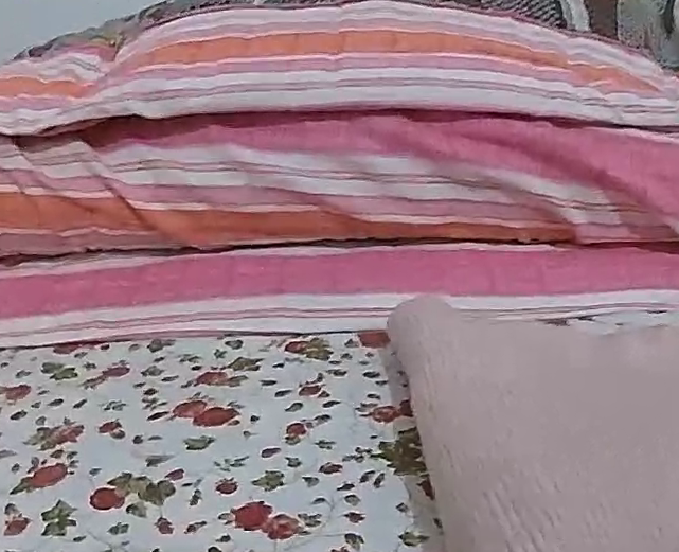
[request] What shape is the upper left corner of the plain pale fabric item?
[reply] The corner is rounded.
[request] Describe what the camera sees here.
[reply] A striped cloth in pink, orange and white lies in thick folds across the upper part of the view. Below it is a white surface covered with a print of red flowers and green leaves. A plain, pale pink fabric item sits at the lower right, and some dark patterned material shows along the top edge.
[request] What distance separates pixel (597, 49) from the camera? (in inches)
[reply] 22.4
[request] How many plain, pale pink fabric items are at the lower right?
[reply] Just one
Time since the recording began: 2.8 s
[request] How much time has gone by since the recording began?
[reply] 2.8 s
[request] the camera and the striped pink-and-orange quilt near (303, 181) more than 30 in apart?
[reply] No.
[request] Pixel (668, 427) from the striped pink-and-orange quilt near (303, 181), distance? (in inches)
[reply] 13.4
